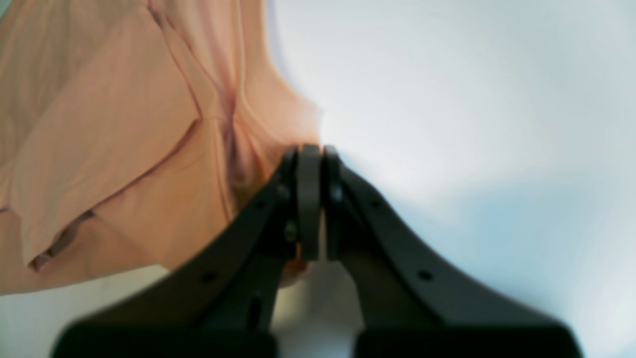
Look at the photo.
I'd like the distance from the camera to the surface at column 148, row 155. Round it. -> Approximately 14 cm
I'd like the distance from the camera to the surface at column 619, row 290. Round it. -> Approximately 10 cm
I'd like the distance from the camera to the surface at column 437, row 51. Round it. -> Approximately 12 cm
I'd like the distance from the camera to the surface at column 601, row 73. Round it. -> Approximately 10 cm
